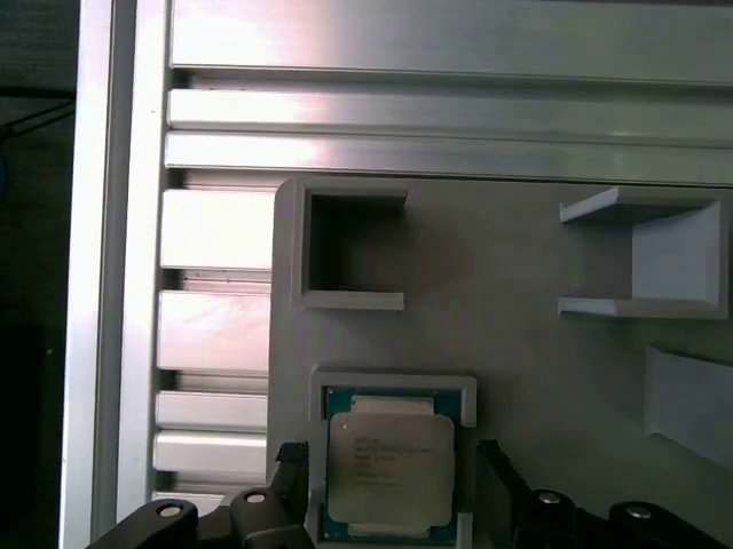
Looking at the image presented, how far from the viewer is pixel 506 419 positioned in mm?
168

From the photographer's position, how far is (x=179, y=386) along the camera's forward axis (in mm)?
181

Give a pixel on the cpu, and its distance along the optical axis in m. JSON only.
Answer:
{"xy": [389, 463], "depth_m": 0.153}

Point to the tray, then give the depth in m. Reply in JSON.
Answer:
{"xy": [515, 321], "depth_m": 0.169}

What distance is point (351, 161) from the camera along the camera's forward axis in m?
0.177

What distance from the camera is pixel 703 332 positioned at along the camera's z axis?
0.169 m

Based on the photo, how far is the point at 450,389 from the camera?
6.21 inches

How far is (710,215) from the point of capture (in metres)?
0.131

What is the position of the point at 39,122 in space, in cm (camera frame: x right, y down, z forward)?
(-68.9, -33.2, 95.4)

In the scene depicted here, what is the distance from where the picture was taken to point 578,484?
0.551 feet

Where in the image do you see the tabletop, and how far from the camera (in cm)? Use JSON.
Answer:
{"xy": [458, 114], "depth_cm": 17.8}

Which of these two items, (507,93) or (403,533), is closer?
(403,533)

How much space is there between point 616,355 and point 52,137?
4.107ft

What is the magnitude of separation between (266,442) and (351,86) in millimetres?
141

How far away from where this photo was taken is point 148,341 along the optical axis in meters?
0.178

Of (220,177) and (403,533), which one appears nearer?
(403,533)

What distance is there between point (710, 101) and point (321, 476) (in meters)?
0.205

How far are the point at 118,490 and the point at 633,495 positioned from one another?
198mm

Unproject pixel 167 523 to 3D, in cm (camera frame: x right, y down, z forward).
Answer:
(-4.1, 5.2, 9.5)
